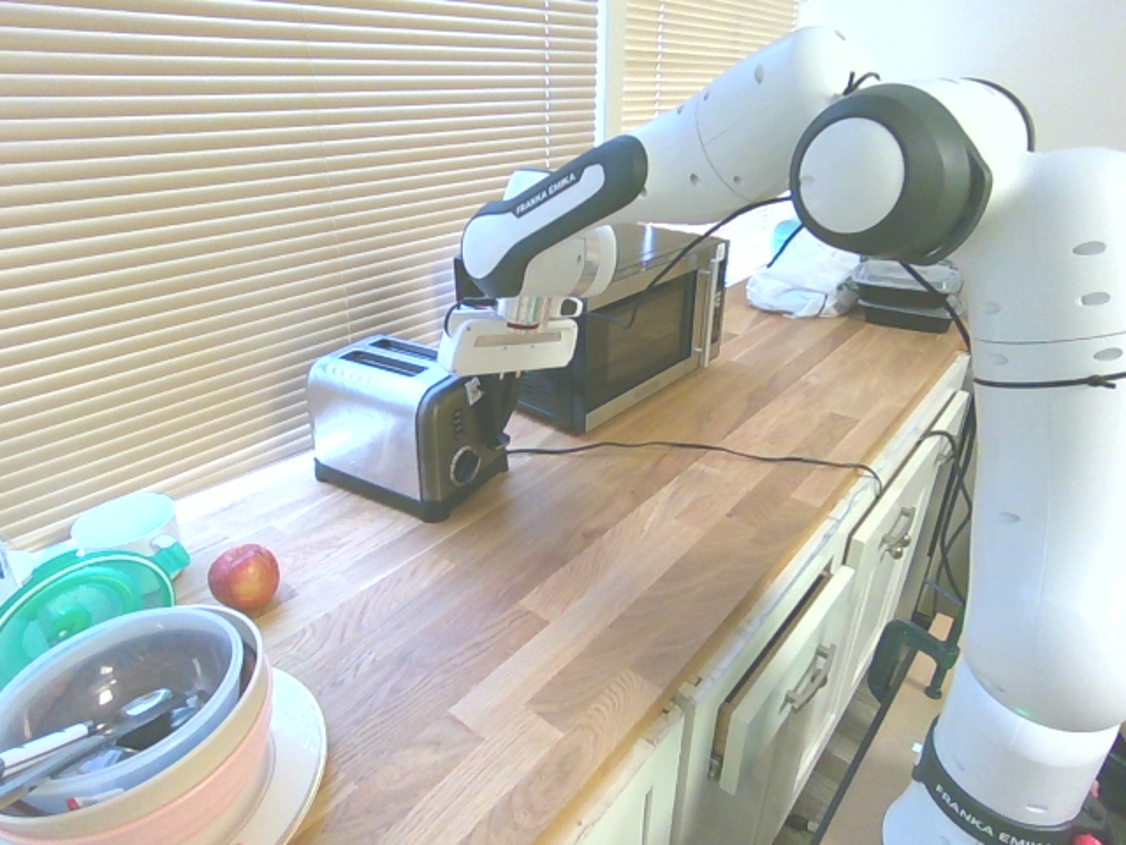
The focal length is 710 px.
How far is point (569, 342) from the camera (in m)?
0.97
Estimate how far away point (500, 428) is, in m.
0.98
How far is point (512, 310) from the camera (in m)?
0.87
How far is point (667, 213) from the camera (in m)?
0.62
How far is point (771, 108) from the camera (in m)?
0.53
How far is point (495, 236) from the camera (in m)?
0.71
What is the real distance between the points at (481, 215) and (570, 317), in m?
0.24
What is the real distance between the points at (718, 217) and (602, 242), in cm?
17.9
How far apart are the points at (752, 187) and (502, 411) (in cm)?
48.5
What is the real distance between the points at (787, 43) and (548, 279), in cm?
32.1
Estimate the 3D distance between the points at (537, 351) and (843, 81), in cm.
51.7
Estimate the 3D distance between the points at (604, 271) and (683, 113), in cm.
22.8
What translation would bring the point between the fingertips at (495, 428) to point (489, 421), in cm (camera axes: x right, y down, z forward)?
-0.7, -1.0, -0.8
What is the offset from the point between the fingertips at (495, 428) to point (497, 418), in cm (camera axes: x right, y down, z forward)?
0.5, -1.4, -2.3
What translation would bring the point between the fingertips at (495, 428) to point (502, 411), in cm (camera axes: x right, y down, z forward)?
1.2, -2.4, -2.3
